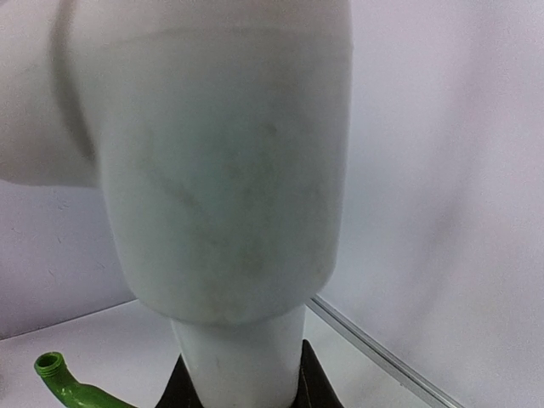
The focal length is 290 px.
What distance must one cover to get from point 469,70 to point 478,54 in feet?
0.08

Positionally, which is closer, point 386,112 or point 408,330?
point 386,112

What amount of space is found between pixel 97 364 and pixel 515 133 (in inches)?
28.39

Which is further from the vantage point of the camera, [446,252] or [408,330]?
[408,330]

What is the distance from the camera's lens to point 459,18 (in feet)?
0.82

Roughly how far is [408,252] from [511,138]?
0.754ft

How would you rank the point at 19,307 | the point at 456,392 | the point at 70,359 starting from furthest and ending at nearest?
the point at 19,307
the point at 70,359
the point at 456,392

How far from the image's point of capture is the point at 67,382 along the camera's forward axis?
11.6cm

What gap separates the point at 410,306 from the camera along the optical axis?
16.46 inches

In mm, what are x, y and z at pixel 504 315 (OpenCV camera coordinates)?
(315, 147, 278)

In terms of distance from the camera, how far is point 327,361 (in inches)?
17.81

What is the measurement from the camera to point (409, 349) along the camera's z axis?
1.405 ft

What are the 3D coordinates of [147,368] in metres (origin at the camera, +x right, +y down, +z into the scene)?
(-0.208, 0.288, 0.432)

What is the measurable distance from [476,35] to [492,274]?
0.30 meters

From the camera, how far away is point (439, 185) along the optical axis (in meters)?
0.34

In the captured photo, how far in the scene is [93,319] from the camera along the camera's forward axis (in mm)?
527

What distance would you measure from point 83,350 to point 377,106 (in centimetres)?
67.9

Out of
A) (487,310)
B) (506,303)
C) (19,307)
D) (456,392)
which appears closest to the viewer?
(506,303)

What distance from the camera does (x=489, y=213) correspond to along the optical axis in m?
0.29

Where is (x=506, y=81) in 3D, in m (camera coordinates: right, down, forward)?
(0.269, -0.138, 0.231)

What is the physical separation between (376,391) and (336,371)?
0.08 metres

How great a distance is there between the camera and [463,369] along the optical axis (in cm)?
33.4

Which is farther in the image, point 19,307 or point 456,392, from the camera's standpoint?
point 19,307
